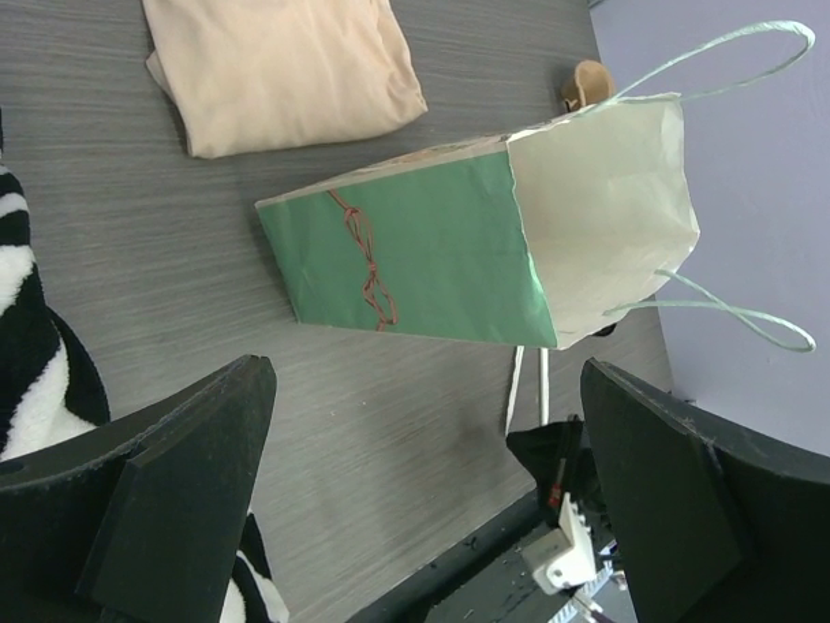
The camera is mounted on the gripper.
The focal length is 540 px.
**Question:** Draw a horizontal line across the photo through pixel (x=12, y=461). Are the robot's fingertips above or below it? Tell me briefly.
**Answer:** In the photo, the robot's fingertips are above pixel (x=12, y=461).

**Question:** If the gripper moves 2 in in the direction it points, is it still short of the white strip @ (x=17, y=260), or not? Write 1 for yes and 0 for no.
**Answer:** 1

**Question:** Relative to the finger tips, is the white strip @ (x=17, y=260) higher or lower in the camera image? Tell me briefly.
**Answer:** The white strip @ (x=17, y=260) is higher in the camera image.

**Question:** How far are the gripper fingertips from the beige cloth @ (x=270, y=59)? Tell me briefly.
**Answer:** My estimate: 15.7 in.

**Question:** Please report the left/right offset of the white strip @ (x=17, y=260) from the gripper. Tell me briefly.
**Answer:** 7.6 in to the left or so.

